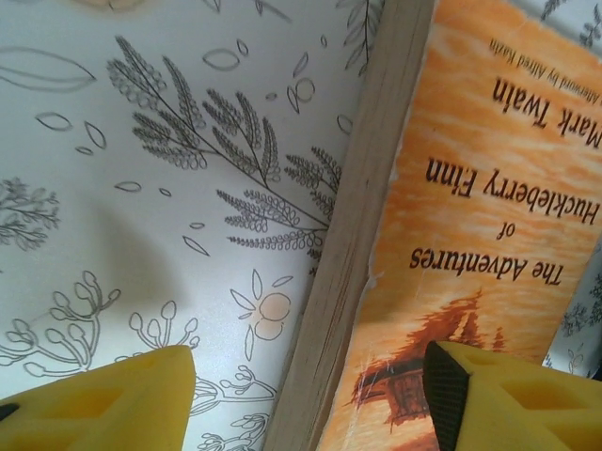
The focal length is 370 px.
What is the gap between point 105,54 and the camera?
0.276 feet

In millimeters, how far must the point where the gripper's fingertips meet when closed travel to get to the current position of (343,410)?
23

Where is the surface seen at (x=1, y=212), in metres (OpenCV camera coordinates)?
(-0.072, -0.003, 0.086)

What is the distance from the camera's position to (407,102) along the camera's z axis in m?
0.084

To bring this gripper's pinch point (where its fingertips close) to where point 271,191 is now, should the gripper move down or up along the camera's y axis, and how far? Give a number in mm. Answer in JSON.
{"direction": "up", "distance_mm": 45}

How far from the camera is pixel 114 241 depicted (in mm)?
97

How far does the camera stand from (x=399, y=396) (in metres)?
0.116

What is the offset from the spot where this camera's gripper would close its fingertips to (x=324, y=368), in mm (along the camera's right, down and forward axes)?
(4, 6, 11)

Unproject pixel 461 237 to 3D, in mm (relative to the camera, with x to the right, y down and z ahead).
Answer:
(46, 3, 106)

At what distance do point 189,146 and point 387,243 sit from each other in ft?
0.188

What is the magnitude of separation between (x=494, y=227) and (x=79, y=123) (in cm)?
11.7

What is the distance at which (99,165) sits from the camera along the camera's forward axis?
90 millimetres

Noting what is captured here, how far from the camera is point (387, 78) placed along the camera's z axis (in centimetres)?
9.5

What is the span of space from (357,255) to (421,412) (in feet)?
0.222

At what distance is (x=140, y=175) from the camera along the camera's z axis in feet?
0.309

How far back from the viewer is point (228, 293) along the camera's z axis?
0.368 feet

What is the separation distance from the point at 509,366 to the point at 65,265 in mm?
108

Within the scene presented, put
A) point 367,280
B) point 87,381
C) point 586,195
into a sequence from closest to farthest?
point 87,381 < point 367,280 < point 586,195

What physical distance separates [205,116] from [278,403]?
3.90 inches

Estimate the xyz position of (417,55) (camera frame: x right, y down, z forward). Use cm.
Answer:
(2.6, -3.9, 8.3)

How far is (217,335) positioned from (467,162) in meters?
0.089

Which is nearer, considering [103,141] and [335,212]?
[103,141]

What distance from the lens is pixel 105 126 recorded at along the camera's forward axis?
8.8cm

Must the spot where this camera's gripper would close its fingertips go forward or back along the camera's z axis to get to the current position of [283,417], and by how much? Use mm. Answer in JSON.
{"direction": "forward", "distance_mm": 30}

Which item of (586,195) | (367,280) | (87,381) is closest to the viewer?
(87,381)

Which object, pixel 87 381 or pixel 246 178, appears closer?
pixel 87 381

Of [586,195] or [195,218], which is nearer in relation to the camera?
[195,218]
